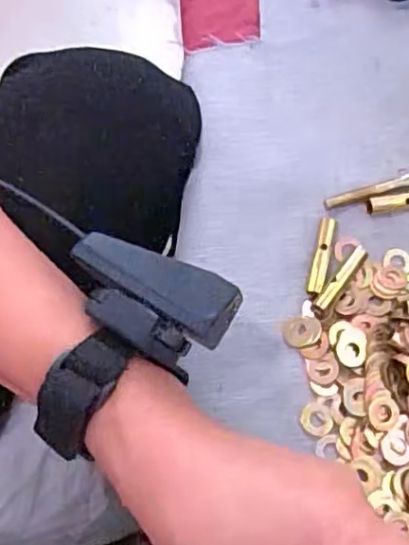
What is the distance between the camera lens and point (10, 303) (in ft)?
0.919

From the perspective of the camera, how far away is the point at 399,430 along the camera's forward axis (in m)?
0.307

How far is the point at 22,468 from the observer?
36.7 centimetres

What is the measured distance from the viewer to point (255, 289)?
0.349 metres

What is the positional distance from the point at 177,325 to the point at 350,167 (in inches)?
6.40

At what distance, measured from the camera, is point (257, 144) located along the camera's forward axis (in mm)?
376

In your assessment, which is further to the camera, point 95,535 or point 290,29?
point 95,535

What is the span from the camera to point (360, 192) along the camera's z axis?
35.2 cm

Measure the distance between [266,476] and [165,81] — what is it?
233mm

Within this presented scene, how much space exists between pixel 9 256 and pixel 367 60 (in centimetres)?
25.0

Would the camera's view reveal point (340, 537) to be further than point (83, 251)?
No

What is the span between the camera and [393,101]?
0.382 meters

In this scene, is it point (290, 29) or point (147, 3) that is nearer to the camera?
point (290, 29)

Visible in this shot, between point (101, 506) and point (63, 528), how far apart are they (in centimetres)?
2.7

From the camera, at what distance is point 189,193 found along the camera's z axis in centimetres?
37.4

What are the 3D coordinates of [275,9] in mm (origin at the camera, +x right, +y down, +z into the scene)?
(47, -172, 408)

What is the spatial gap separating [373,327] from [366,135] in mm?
121

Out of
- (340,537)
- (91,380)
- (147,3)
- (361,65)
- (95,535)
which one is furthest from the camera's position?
(147,3)

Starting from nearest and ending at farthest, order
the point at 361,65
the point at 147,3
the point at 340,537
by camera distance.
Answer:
1. the point at 340,537
2. the point at 361,65
3. the point at 147,3

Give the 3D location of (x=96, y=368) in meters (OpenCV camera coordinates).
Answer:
(-0.042, 0.038, 0.261)

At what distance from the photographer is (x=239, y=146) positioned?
0.376m

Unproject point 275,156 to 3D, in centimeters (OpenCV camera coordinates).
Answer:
(4.2, -6.9, 37.2)

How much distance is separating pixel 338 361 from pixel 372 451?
48mm
